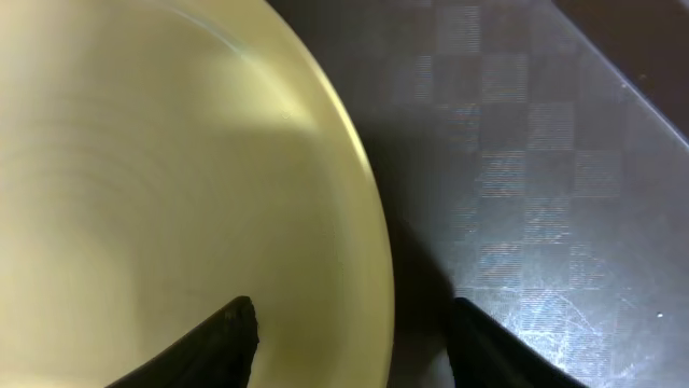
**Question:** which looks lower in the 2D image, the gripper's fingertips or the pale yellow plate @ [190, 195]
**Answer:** The gripper's fingertips

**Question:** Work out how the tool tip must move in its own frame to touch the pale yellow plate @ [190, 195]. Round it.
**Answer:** Left 4 centimetres, then up 3 centimetres, then forward 1 centimetre

